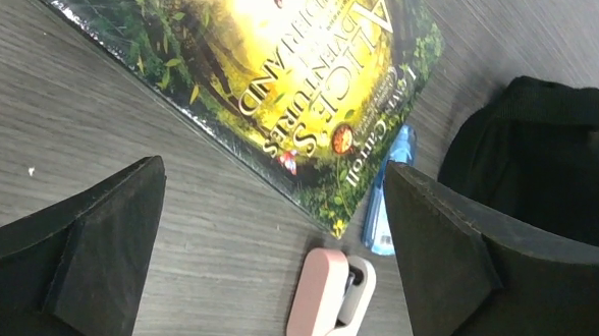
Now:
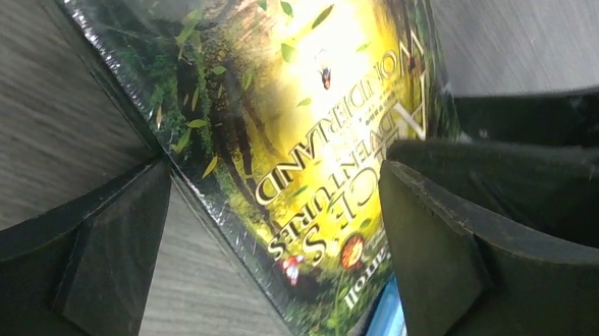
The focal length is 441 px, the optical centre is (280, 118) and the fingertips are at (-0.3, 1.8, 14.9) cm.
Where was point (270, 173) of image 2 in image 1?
[247, 88]
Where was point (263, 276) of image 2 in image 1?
[265, 171]
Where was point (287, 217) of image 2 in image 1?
[273, 121]
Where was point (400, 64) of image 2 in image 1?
out of view
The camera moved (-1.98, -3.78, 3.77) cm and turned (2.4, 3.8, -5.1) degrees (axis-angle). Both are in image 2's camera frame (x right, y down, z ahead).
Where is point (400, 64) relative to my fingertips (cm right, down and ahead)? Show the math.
In image 1: out of view, so can't triangulate
Depth by eye ≈ 20.4 cm
Right of the camera = (x - centre x) · depth / focal length = (400 - 280) · 20.4 / 441 = 5.6 cm
Down from the camera = (y - centre y) · depth / focal length = (64 - 118) · 20.4 / 441 = -2.5 cm
From the fingertips = (right, down, depth) - fingertips = (5.6, -2.5, 20.4) - (-0.3, 1.8, 14.9) = (5.9, -4.3, 5.5) cm
Would the fingertips close on that exact spot? no
